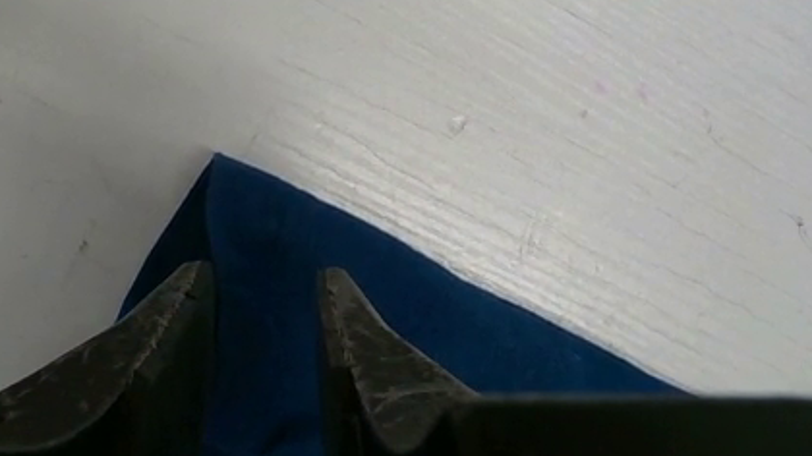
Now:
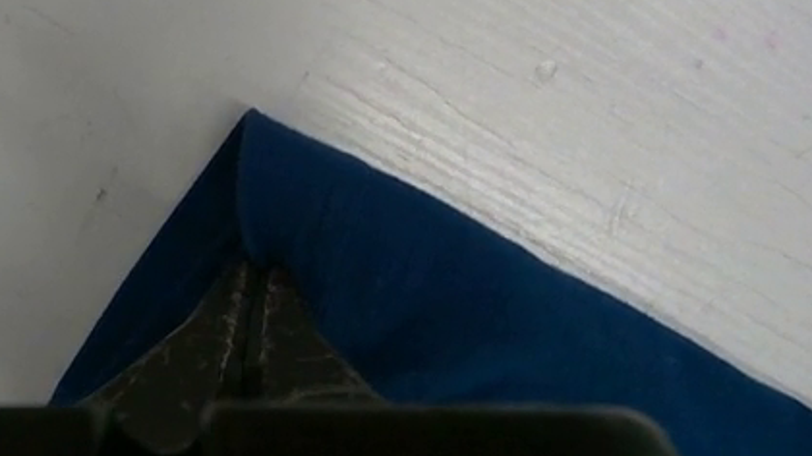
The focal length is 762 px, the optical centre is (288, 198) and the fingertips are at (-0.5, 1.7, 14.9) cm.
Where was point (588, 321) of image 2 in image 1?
[502, 327]
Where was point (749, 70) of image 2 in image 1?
[626, 116]
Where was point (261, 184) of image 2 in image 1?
[227, 210]
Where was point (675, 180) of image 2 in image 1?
[572, 211]
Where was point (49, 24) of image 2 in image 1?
[35, 103]
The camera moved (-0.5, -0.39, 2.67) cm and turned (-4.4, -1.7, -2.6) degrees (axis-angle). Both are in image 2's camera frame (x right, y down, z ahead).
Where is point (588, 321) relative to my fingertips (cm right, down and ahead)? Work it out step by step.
Same point in image 1: (502, 327)
Lens distortion: small
With the camera's turn undone = (502, 327) rotated by (4.4, 1.7, 2.6) degrees = (519, 278)
Parallax in x = 519 - 588 = -69 px
Pixels from centre = 519 - 288 = 231 px
Depth = (focal length · move right - pixels from centre · move ahead) / parallax = (762 · (-0.5) - 231 · 2.67) / (-69) = (-381 - 616.77) / (-69) = -997.77 / (-69) = 14.5 cm
Right of the camera = (x - centre x) · depth / focal length = (588 - 288) · 14.5 / 762 = 5.7 cm
Down from the camera = (y - centre y) · depth / focal length = (321 - 198) · 14.5 / 762 = 2.3 cm
From the fingertips = (right, down, depth) - fingertips = (5.7, 2.3, 14.5) - (-0.5, 1.7, 14.9) = (6.2, 0.6, -0.4) cm
Between the fingers? no
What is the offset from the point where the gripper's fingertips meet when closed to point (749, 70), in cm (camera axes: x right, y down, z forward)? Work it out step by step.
Same point in image 1: (626, 116)
Lens distortion: small
With the camera's turn undone = (626, 116) rotated by (4.4, 1.7, 2.6) degrees = (662, 71)
Parallax in x = 662 - 749 = -87 px
Pixels from centre = 662 - 288 = 374 px
Depth = (focal length · move right - pixels from centre · move ahead) / parallax = (762 · (-0.5) - 374 · 2.67) / (-87) = (-381 - 998.58) / (-87) = -1379.58 / (-87) = 15.9 cm
Right of the camera = (x - centre x) · depth / focal length = (749 - 288) · 15.9 / 762 = 9.6 cm
Down from the camera = (y - centre y) · depth / focal length = (70 - 198) · 15.9 / 762 = -2.7 cm
From the fingertips = (right, down, depth) - fingertips = (9.6, -2.7, 15.9) - (-0.5, 1.7, 14.9) = (10.1, -4.4, 1.0) cm
Between the fingers? no
